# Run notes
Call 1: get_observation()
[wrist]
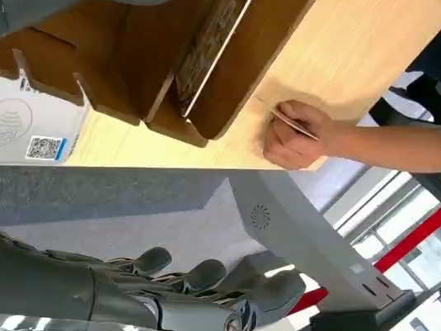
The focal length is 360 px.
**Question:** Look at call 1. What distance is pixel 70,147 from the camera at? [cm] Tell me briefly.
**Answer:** The depth is 26.6 cm.

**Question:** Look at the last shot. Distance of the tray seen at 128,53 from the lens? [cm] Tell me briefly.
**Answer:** 17.2 cm, roughly.

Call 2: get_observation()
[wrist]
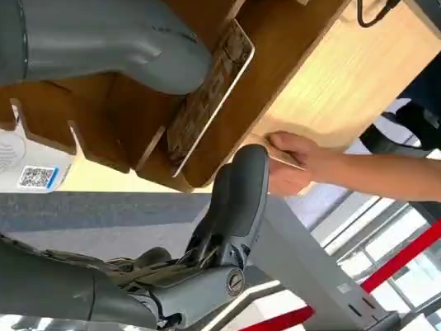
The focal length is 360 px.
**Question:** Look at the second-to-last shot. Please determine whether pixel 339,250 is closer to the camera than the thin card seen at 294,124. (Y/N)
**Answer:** N

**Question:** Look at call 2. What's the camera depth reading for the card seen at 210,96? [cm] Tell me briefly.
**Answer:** Maybe 12.5 cm.

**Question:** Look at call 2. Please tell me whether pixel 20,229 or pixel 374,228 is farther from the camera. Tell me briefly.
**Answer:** I think pixel 374,228.

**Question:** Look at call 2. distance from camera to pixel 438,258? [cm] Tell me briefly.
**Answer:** Approximately 312.8 cm.

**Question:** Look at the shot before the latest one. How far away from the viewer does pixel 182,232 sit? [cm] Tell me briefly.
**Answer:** I'd estimate 223.3 cm.

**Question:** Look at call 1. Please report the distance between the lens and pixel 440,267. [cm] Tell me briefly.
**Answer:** The camera is 312.9 cm from pixel 440,267.

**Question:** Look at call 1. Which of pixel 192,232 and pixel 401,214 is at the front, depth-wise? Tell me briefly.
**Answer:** Pixel 192,232 is nearer.

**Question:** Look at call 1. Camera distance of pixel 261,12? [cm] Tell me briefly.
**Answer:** Estimated at 14.7 cm.

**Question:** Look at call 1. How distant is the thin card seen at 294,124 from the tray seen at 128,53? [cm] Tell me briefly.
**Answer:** They're about 29.4 cm apart.

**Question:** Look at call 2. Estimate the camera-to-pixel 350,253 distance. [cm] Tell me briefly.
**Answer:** Roughly 368.9 cm.

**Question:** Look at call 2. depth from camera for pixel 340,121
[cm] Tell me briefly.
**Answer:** About 51.1 cm from the camera.

